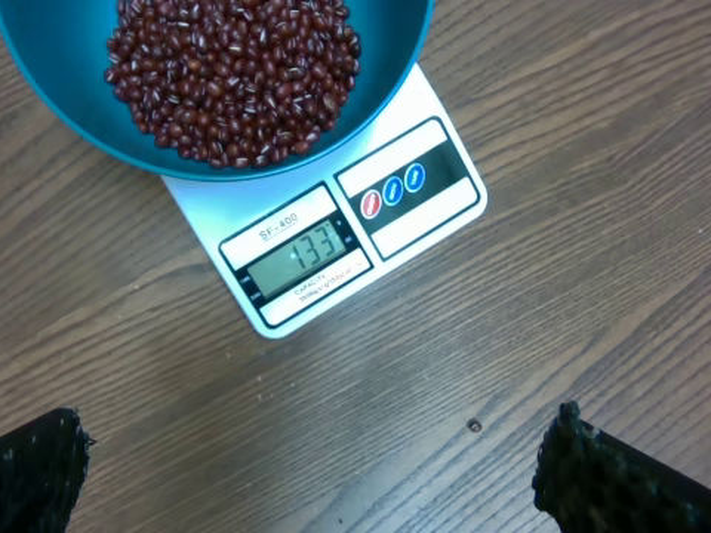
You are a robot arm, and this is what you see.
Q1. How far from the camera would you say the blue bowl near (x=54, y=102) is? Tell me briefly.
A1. 16.8cm or so.

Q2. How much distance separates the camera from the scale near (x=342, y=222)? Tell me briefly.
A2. 26.5cm or so.

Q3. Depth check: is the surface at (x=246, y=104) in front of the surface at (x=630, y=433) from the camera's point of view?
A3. Yes.

